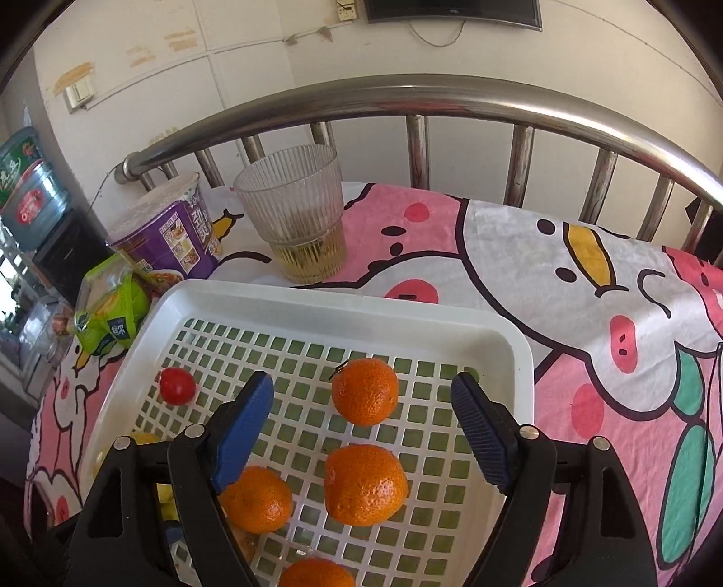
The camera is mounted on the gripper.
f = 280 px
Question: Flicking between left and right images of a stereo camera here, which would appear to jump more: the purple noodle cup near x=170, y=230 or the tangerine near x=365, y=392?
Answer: the tangerine

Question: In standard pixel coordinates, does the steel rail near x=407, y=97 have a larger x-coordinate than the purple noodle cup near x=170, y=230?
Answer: yes

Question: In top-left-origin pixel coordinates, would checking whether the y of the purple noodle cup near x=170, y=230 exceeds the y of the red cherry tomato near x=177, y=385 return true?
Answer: no

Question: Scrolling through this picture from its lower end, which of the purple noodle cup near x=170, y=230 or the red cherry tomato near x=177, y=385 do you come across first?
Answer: the red cherry tomato

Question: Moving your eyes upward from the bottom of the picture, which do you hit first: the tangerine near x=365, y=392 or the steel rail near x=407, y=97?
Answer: the tangerine

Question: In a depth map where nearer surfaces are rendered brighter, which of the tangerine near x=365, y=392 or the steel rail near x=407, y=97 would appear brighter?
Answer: the tangerine

